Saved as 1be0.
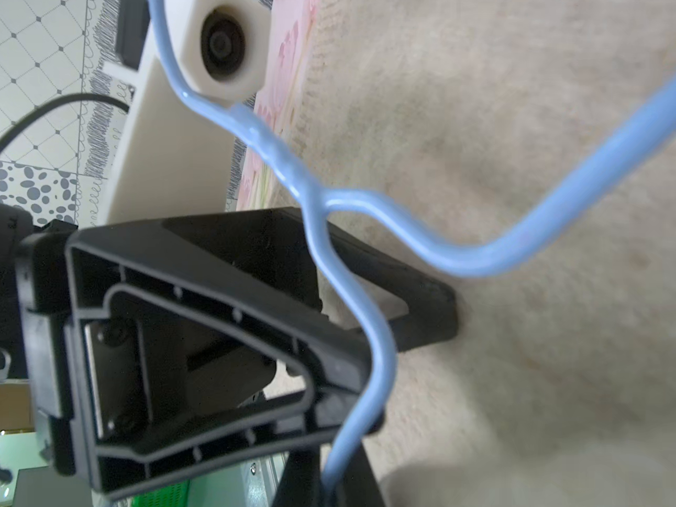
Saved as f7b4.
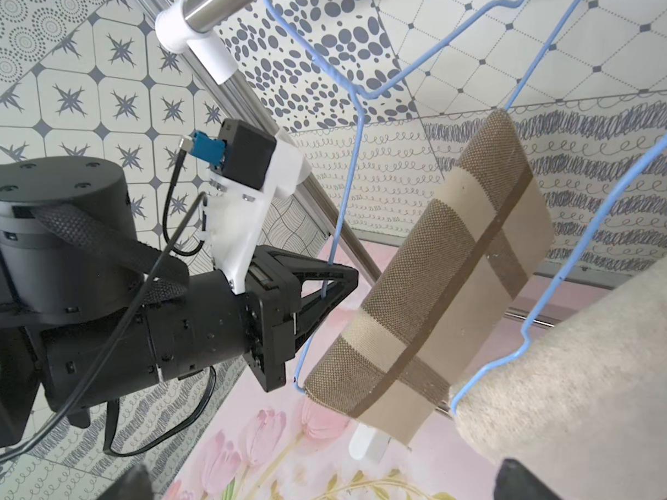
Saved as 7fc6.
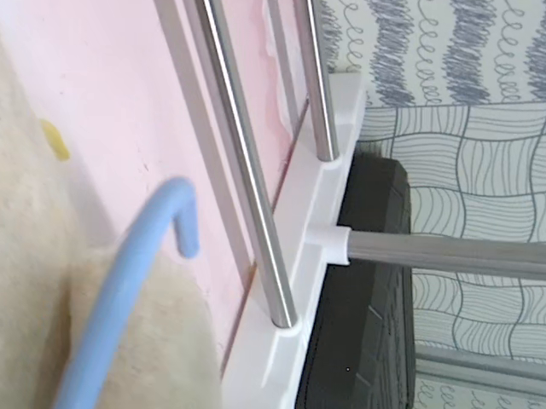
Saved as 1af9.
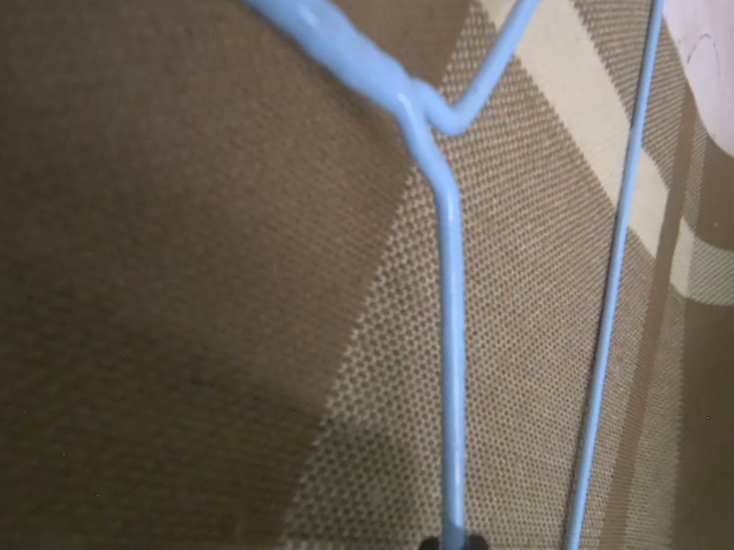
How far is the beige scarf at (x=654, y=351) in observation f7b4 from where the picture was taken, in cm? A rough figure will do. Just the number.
21

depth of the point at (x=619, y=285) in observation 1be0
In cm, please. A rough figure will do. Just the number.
8

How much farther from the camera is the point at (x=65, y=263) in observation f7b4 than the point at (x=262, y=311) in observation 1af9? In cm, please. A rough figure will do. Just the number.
8

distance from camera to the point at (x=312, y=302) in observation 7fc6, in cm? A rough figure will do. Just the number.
45

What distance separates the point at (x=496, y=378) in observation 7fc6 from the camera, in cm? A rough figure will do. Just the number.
87

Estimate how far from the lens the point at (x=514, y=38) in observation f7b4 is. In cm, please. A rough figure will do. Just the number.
38

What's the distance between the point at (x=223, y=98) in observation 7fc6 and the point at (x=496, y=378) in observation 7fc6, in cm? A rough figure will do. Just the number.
69

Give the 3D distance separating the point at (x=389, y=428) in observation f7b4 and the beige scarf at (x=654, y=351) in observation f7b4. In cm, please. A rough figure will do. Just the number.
21

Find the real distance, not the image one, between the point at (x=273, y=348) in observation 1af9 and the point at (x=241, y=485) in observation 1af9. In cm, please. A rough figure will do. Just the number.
2

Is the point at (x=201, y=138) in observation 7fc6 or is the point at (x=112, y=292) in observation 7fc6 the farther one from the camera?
point at (x=201, y=138) in observation 7fc6

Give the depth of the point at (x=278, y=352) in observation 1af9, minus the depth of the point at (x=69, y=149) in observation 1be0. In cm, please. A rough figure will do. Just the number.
-46

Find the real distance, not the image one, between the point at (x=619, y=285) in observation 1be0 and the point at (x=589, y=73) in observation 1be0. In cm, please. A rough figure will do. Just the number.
5

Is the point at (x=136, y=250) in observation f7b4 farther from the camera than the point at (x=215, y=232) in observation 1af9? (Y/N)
Y

